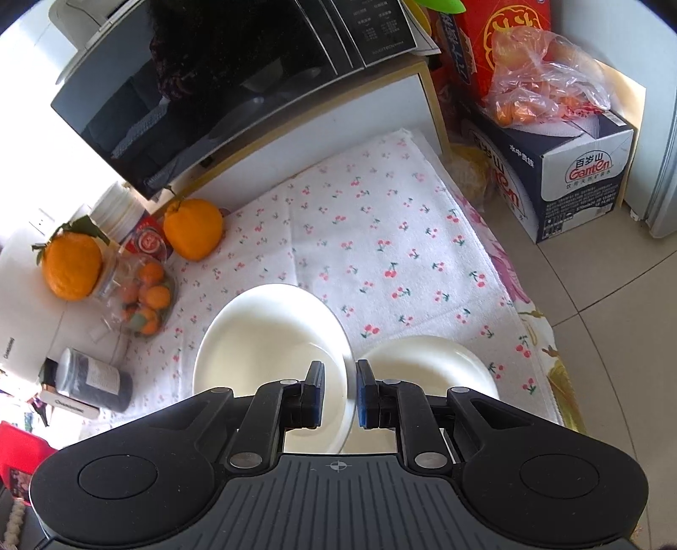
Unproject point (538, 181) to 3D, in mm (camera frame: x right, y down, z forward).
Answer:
(337, -187, 435)

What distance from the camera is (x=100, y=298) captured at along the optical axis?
36.5 centimetres

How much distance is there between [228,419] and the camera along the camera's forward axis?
3.09 inches

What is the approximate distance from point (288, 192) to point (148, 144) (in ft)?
0.733

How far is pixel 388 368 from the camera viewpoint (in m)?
0.235

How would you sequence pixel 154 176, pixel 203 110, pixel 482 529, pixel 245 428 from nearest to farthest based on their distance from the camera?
1. pixel 482 529
2. pixel 245 428
3. pixel 203 110
4. pixel 154 176

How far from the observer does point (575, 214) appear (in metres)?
0.501

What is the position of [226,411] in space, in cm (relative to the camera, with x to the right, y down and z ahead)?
(-3.1, 3.3, 7.9)

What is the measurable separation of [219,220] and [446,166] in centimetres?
45.9

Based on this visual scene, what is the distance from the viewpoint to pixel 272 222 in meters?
0.435

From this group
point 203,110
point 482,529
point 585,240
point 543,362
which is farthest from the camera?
point 585,240

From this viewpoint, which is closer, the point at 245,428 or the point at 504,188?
the point at 245,428

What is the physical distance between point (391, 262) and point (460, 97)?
525 mm

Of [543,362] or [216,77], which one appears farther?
[216,77]

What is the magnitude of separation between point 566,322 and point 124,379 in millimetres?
768

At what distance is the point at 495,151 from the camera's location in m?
0.536

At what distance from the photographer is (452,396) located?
0.276 ft

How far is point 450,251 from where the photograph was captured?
29.2 centimetres

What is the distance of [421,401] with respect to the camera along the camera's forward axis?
0.267 feet

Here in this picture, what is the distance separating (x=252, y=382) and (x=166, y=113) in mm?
360

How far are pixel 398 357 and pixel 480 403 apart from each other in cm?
15.5

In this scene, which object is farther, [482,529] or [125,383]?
[125,383]

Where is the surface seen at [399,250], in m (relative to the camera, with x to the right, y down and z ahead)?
(0.063, -0.043, 0.324)
